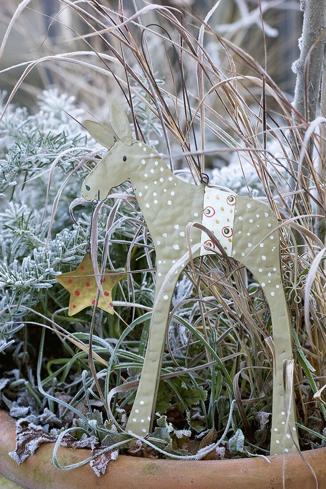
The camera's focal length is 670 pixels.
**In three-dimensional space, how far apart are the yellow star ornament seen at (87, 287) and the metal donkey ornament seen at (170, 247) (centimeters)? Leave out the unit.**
9.9

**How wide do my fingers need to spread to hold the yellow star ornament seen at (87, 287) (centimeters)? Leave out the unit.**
5.4

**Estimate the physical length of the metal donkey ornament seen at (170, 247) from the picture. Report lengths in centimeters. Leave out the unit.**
32.8

